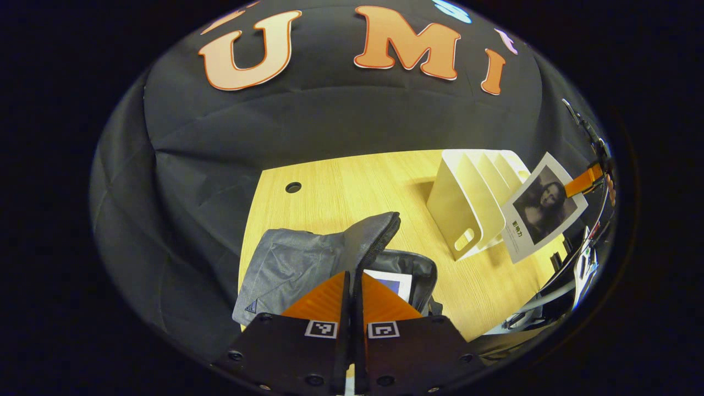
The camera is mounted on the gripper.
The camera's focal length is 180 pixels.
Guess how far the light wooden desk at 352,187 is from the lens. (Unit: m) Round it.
About 0.58 m.

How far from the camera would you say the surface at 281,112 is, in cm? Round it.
46 cm from the camera.

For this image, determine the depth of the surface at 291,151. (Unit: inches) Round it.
24 in.

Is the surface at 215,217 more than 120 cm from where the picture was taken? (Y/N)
N

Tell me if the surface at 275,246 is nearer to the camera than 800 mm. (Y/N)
Y

